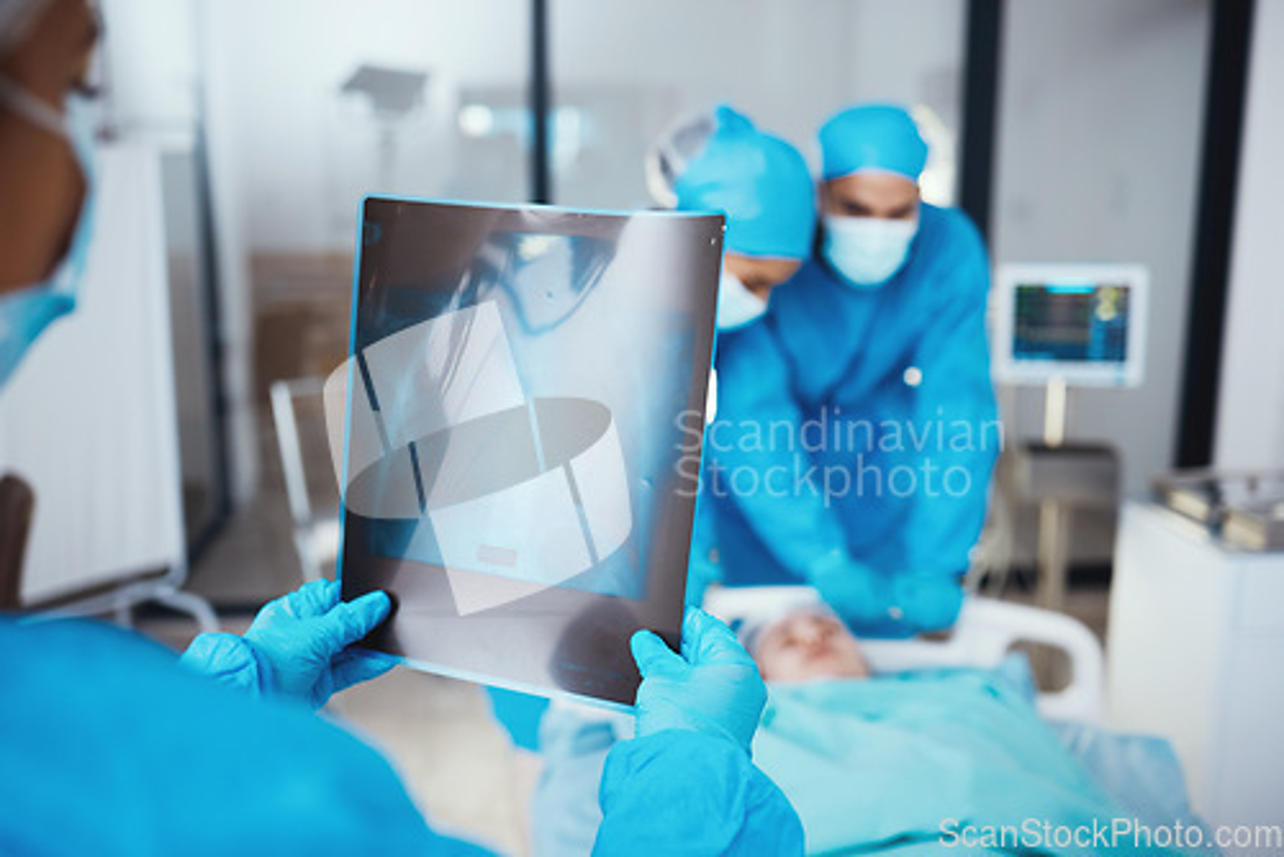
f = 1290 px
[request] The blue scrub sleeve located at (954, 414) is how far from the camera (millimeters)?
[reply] Roughly 1782 millimeters from the viewpoint.
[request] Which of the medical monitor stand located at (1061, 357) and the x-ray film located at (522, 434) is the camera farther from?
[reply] I think the medical monitor stand.
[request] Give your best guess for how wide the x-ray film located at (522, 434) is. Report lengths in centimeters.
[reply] Around 32.3 centimeters across.
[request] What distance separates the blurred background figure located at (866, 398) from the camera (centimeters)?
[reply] The blurred background figure located at (866, 398) sits about 187.0 centimeters away.
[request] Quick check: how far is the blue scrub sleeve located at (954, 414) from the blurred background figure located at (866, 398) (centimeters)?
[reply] Best guess: 13.9 centimeters.
